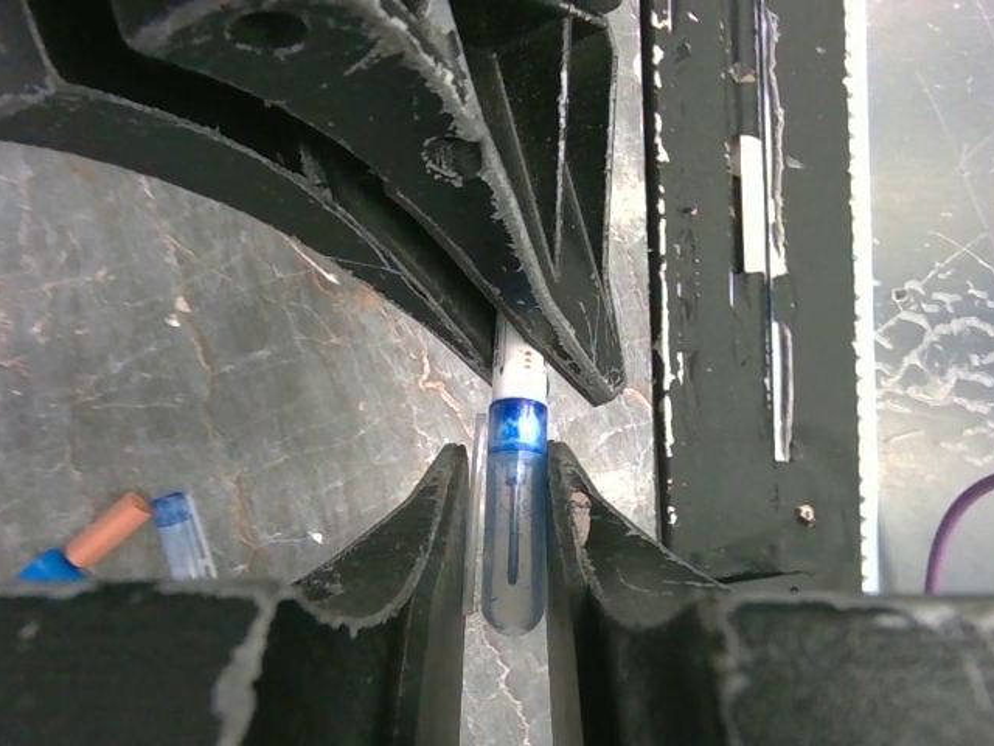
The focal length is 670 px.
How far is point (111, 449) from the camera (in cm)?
26.3
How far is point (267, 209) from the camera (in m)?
0.10
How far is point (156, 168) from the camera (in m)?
0.09
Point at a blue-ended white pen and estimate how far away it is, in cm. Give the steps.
Location: (516, 423)
Endpoints: (512, 634), (519, 336)
Apparent size = √((519 − 512)² + (634 − 336)²) = 298 px
Real size ≈ 5.6 cm
Depth = focal length × real size ÷ apparent size = 670 × 5.6 ÷ 298 = 12.6 cm
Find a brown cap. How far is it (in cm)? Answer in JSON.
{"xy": [128, 513], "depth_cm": 25.6}
